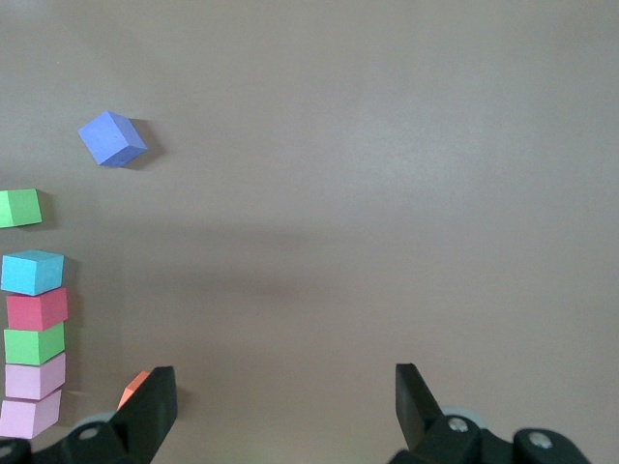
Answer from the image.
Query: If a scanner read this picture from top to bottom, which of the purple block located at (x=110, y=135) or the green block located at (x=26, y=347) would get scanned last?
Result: The green block
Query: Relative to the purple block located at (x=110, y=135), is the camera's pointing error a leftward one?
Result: No
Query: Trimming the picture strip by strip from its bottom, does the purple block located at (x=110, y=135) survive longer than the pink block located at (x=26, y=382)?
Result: Yes
